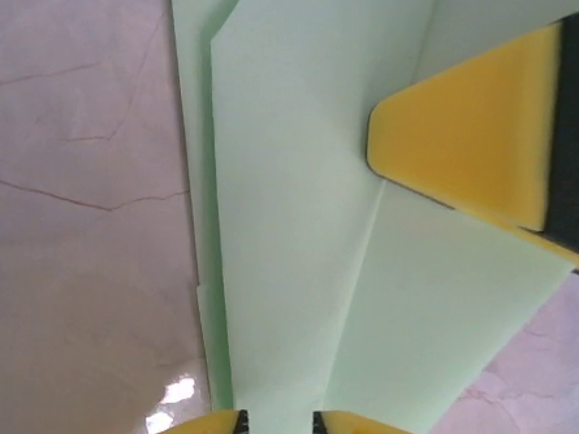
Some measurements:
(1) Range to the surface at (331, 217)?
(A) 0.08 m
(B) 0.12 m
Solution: (B) 0.12 m
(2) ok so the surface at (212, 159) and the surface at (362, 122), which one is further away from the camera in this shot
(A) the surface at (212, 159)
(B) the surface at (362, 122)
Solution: (B) the surface at (362, 122)
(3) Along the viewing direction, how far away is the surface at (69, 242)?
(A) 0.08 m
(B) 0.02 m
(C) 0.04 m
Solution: (A) 0.08 m
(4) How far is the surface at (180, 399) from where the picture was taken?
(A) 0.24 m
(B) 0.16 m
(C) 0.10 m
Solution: (C) 0.10 m
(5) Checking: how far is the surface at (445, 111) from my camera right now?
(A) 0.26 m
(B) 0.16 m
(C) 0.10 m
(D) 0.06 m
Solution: (C) 0.10 m
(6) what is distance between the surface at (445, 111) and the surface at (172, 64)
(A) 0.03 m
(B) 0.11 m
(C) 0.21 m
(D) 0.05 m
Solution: (D) 0.05 m
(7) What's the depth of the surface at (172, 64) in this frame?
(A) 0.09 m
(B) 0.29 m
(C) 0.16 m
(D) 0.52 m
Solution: (A) 0.09 m
